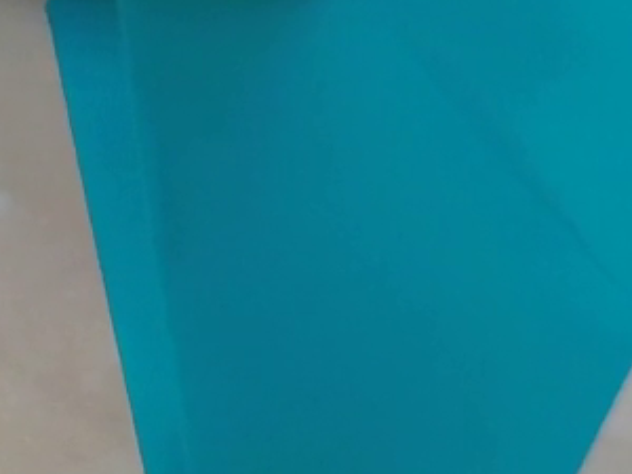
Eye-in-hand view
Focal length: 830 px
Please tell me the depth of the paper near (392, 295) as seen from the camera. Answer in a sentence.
That's 4 inches.
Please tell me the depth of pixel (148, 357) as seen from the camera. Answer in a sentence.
That's 4 inches.
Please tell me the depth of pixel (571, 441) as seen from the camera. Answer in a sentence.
That's 4 inches.
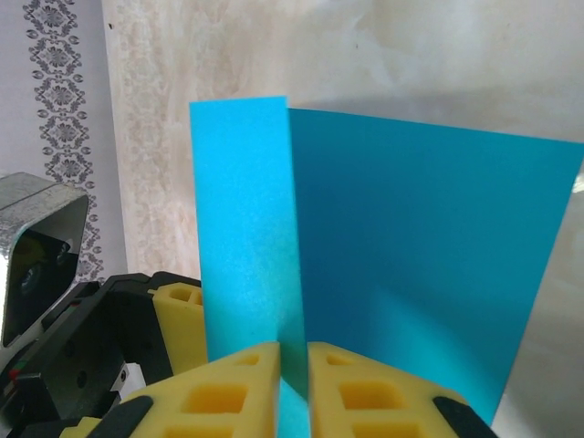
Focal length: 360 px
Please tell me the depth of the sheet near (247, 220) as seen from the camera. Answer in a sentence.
That's 4 inches.
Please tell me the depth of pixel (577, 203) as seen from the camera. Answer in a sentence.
That's 3 inches.
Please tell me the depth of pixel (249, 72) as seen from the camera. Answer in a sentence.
That's 7 inches.
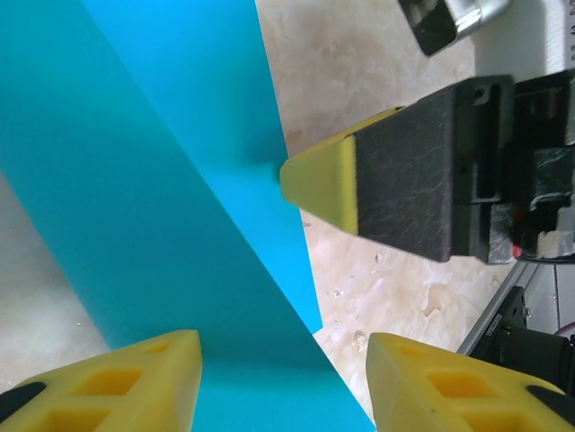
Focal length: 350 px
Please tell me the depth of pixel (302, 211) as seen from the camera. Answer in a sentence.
That's 8 inches.
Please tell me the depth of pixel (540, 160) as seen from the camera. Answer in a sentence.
That's 4 inches.
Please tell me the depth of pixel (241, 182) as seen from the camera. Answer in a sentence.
That's 7 inches.
